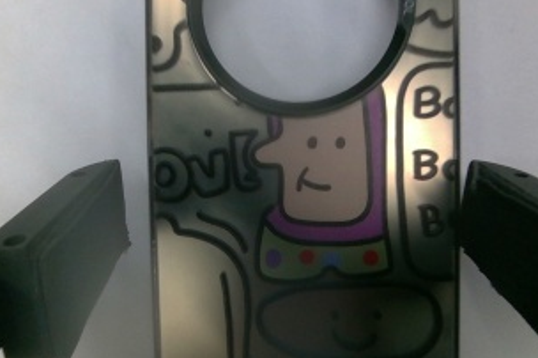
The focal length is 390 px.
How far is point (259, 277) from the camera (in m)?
0.098
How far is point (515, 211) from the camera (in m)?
0.072
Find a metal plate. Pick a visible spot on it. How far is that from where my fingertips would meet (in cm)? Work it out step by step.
Where the fingertips would meet: pixel (286, 174), depth ≈ 11.2 cm
Metal plate: pixel (305, 188), depth ≈ 9.6 cm
Forward = object depth - fingertip depth = 9.6 - 11.2 = -1.6 cm
Right of the fingertips ≈ 0.3 cm
Down from the fingertips ≈ 0.3 cm
Straight-line distance = sqrt(forward^2 + right^2 + down^2) = sqrt((-1.6)^2 + 0.3^2 + 0.3^2) = 1.7 cm
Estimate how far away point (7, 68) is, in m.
0.113
